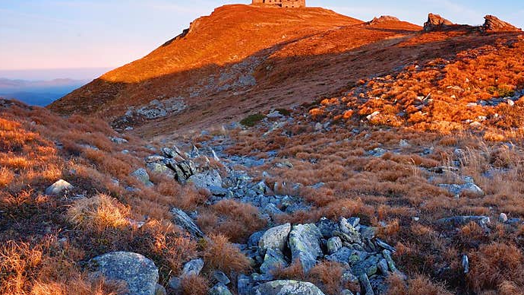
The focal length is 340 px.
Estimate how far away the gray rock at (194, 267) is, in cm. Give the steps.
Edge pixels: (183, 266), (203, 266)
Real size ≈ 34.4 cm
Size in the image = 203 − 183 = 20 px
Depth = focal length × real size ÷ size in the image = 340 × 34.4 ÷ 20 = 584.8 cm
